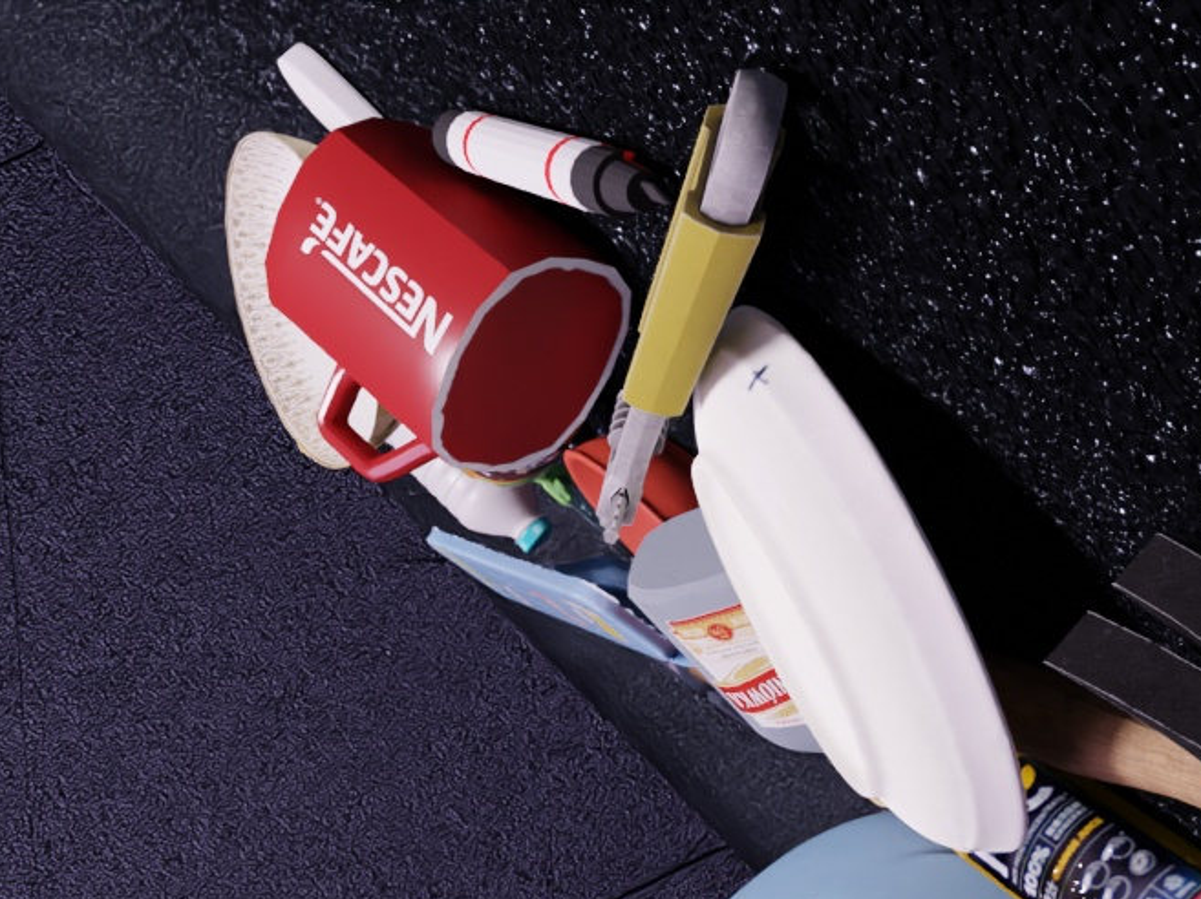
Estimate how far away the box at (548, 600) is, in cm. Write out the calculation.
Endpoints: (427, 541), (672, 644)
True span: about 13.9 cm
Span in pixels = sqrt((672 - 427)^2 + (644 - 541)^2) = 266 px
Focal length: about 1680 px
Distance from the camera = focal length * true span / span in pixels = 1680 * 13.9 / 266 = 87.8 cm
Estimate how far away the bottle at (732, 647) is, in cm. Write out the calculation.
Endpoints: (683, 513), (805, 752)
True span: about 10.9 cm
Span in pixels = sqrt((805 - 683)^2 + (752 - 513)^2) = 268 px
Distance from the camera = focal length * true span / span in pixels = 1680 * 10.9 / 268 = 68.3 cm
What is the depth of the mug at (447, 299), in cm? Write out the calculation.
Endpoints: (295, 174), (593, 405)
True span: about 13.2 cm
Span in pixels = sqrt((593 - 295)^2 + (405 - 174)^2) = 377 px
Distance from the camera = focal length * true span / span in pixels = 1680 * 13.2 / 377 = 58.8 cm
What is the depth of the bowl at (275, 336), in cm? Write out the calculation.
Endpoints: (250, 133), (345, 469)
True span: about 15.3 cm
Span in pixels = sqrt((345 - 250)^2 + (469 - 133)^2) = 349 px
Distance from the camera = focal length * true span / span in pixels = 1680 * 15.3 / 349 = 73.7 cm
